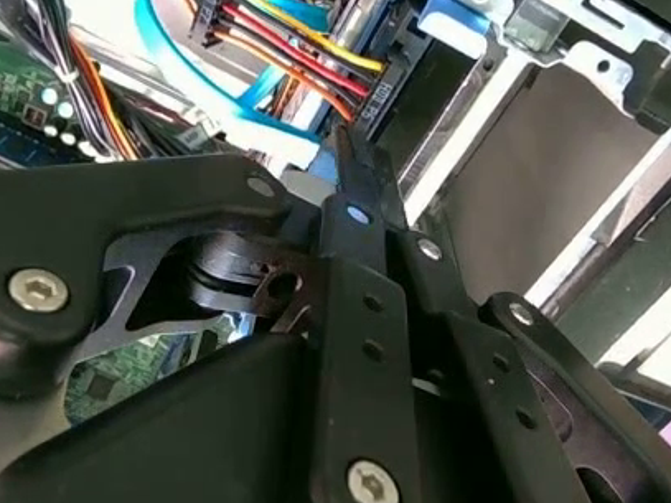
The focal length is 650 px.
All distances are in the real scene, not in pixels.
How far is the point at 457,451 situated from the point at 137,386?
36.3cm

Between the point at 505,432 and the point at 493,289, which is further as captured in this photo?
the point at 493,289

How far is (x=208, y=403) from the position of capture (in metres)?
0.075

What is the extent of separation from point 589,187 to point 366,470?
17.1cm

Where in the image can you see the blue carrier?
(454, 7)

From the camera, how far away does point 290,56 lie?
16.2cm

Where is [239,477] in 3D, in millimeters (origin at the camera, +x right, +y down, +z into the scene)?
(-10, 23, 69)

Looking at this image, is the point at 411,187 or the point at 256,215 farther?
the point at 411,187

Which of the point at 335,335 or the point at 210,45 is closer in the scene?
the point at 335,335

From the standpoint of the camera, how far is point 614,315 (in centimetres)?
17.8

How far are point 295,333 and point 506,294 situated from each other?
49mm

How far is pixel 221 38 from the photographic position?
168 mm

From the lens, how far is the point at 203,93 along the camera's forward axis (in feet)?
0.538

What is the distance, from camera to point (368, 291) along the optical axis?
9.7 cm

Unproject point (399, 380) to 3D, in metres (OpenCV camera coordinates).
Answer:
(0.008, 0.016, 0.083)

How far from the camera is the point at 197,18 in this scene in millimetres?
164

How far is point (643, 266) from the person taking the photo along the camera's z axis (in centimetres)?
17.0

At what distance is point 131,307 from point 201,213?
19 mm
